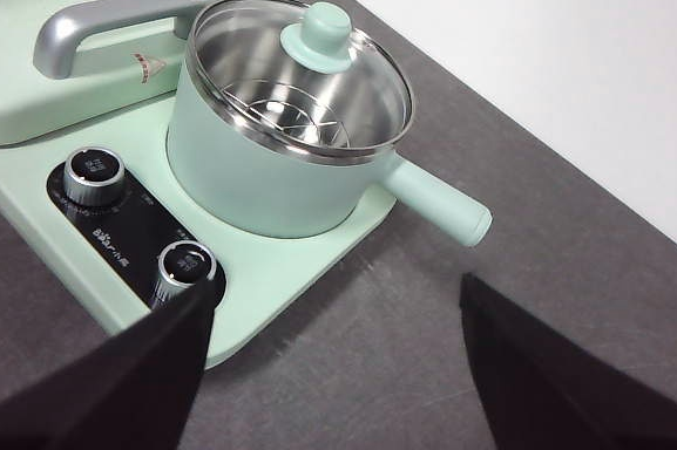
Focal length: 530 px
Image vertical correction to aim the fingers at the chrome handle at column 105, row 24 ... up
jaw tip to the small steamer at column 262, row 163 distance ... 0.198 meters
lateral gap from the gripper to the chrome handle at column 105, row 24 ... left: 0.147 meters
the chrome handle at column 105, row 24 depth from viewpoint ... 0.336 meters
